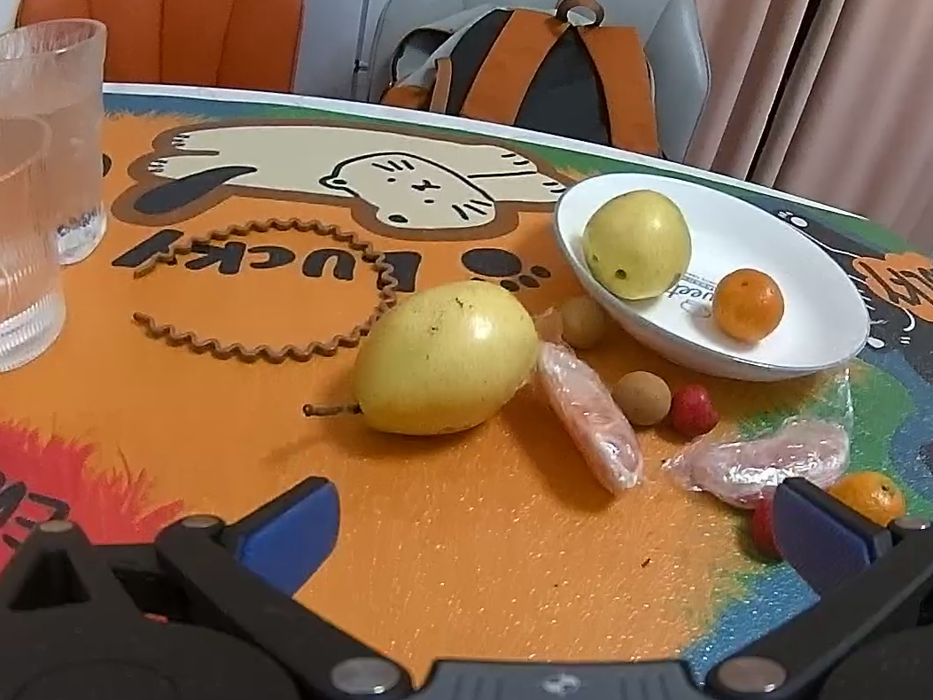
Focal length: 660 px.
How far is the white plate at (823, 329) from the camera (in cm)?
38.7
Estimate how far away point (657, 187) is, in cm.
46.1
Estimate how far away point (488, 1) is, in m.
0.86
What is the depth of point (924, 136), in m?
1.73
